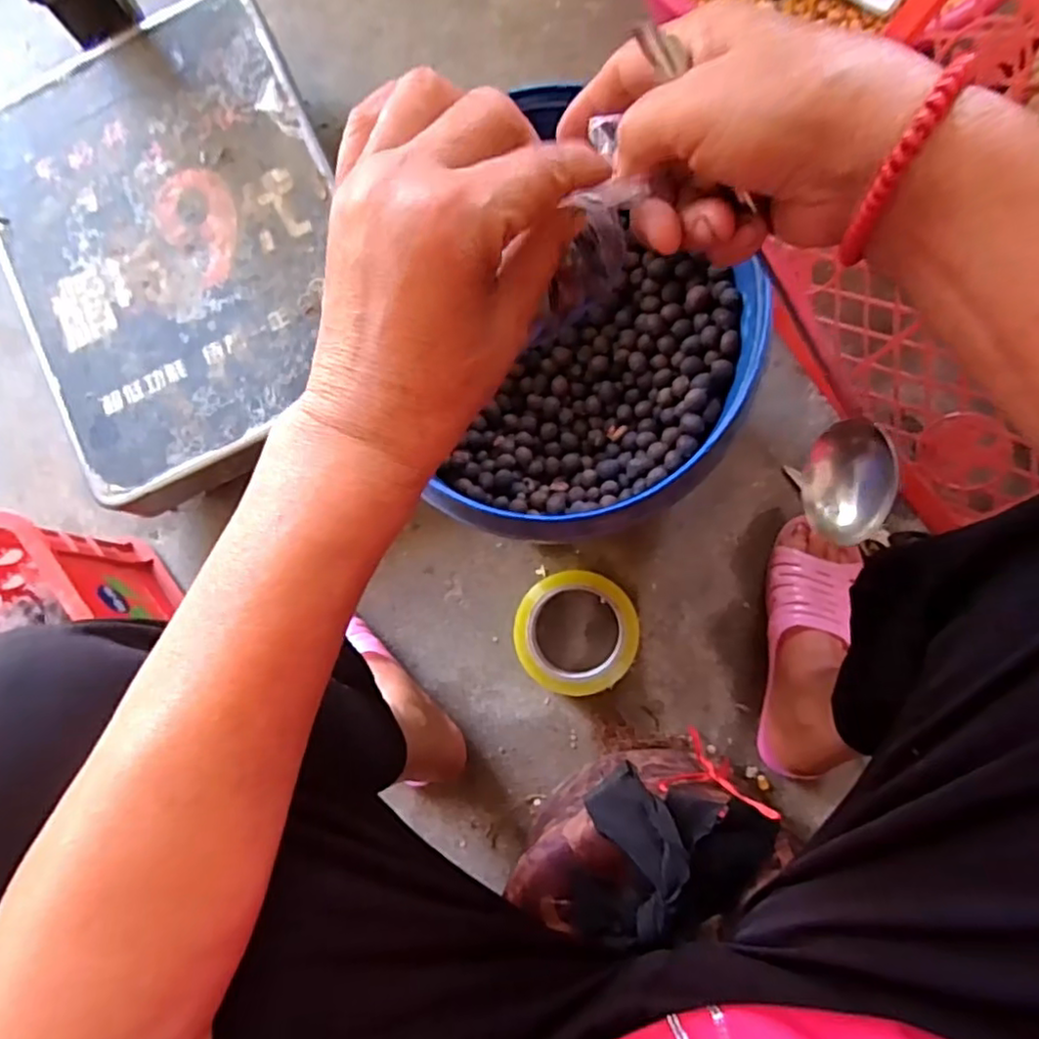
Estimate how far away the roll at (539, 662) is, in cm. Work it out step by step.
Endpoints: (576, 568), (576, 698)
Physical size ≈ 12.1 cm
Size in pixels = 698 − 568 = 130 px
Focal length ≈ 650 px
Depth = focal length × physical size / size in pixels = 650 × 12.1 / 130 = 60.5 cm
